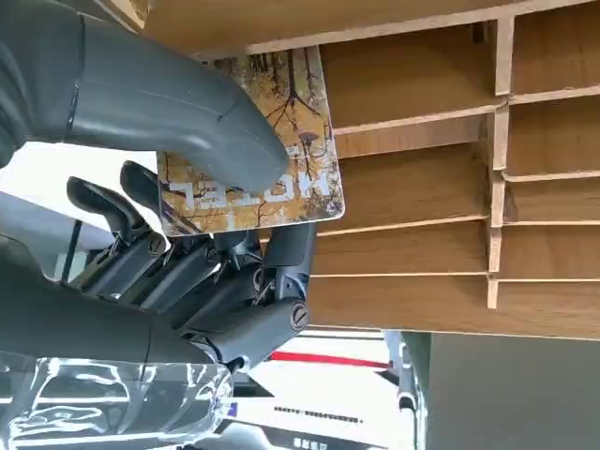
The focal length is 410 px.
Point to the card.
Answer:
[311, 161]

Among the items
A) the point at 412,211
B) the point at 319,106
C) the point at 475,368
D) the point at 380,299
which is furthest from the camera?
the point at 475,368

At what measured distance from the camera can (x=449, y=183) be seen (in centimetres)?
16.6

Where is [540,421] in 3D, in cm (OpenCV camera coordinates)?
(15.5, 12.7, 26.8)

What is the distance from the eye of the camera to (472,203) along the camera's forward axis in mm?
160

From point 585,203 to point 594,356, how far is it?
17.8 centimetres

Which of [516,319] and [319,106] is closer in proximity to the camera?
[319,106]

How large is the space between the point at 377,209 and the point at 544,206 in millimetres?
61

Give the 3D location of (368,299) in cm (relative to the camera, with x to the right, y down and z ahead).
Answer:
(3.7, 4.0, 22.2)

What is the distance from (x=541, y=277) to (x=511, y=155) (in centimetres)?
5.8

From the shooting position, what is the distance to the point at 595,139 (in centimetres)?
12.9

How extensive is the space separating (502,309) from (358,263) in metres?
0.07

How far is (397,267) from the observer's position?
0.19m

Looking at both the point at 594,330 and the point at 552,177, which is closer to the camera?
the point at 552,177

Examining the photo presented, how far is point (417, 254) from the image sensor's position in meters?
0.19

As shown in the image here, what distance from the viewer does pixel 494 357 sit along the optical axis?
0.973 feet

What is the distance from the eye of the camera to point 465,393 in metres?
0.30

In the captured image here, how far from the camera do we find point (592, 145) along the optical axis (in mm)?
129
